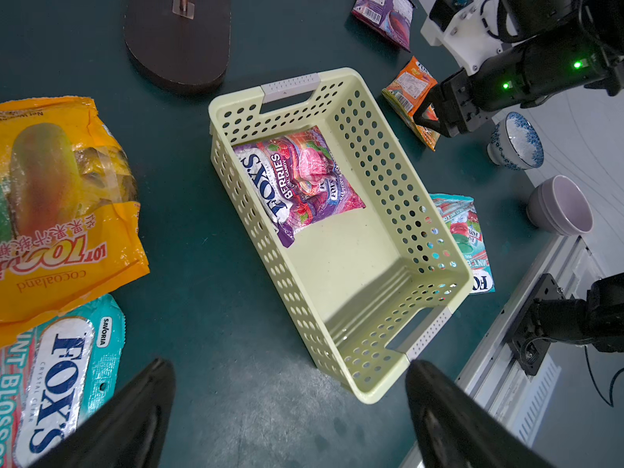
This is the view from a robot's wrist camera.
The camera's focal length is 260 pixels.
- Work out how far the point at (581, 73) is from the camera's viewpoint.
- Maybe 9.4 inches.
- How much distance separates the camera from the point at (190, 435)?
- The depth is 9.2 inches.
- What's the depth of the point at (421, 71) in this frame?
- That's 20.0 inches.
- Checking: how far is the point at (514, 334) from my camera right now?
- The camera is 18.0 inches from the point at (514, 334).
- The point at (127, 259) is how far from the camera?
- 7.7 inches from the camera.
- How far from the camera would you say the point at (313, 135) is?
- It's about 12.9 inches away.
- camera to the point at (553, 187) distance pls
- 20.8 inches from the camera.
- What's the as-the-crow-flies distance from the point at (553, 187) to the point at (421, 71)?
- I get 12.6 inches.
